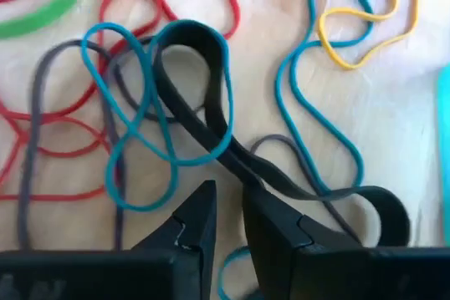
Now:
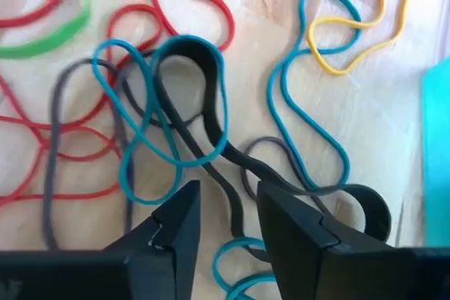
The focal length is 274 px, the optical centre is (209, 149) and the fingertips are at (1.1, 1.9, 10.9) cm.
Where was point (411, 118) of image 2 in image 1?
[427, 119]
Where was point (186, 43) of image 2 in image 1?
[188, 28]
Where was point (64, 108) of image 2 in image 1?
[47, 96]
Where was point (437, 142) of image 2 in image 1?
out of view
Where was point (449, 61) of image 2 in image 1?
out of view
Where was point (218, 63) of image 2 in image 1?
[223, 51]
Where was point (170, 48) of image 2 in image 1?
[170, 34]
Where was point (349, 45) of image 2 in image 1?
[361, 38]
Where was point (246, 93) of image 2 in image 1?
[252, 86]
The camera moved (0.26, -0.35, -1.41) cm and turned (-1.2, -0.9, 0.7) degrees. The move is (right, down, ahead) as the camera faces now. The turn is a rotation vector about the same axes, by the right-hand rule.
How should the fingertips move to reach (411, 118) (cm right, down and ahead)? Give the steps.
Same point in image 1: (427, 119)
Lens distortion: small
With the camera's turn undone = (427, 119) rotated by (1.2, 0.9, -0.7) degrees = (434, 110)
Disparity in x = 434 - 411 = 23 px
Pixels from centre = 434 - 209 = 225 px
Depth = (focal length * move right - pixels from centre * move ahead) / disparity = (274 * 0.26 - 225 * (-1.41)) / 23 = (71.24 - (-317.25)) / 23 = 388.49 / 23 = 16.9 cm
Right of the camera ~ 12.7 cm
Down from the camera ~ -1.9 cm
Offset = (right, down, depth) - fingertips = (12.7, -1.9, 16.9) - (1.1, 1.9, 10.9) = (11.6, -3.8, 6.0) cm
Is that point where the fingertips would close? no
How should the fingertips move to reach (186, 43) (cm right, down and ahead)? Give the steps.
Same point in image 1: (188, 28)
Lens distortion: small
With the camera's turn undone = (188, 28) rotated by (1.2, 0.9, -0.7) degrees = (191, 21)
Disparity in y = 21 - 43 = -22 px
Pixels from centre = 21 - 149 = -128 px
Depth = (focal length * move down - pixels from centre * move ahead) / disparity = (274 * (-0.35) - (-128) * (-1.41)) / (-22) = (-95.9 - 180.48) / (-22) = -276.38 / (-22) = 12.6 cm
Right of the camera = (x - centre x) * depth / focal length = (186 - 209) * 12.6 / 274 = -1.1 cm
Down from the camera = (y - centre y) * depth / focal length = (43 - 149) * 12.6 / 274 = -4.9 cm
Offset = (right, down, depth) - fingertips = (-1.1, -4.9, 12.6) - (1.1, 1.9, 10.9) = (-2.2, -6.8, 1.7) cm
Is that point where the fingertips would close? no
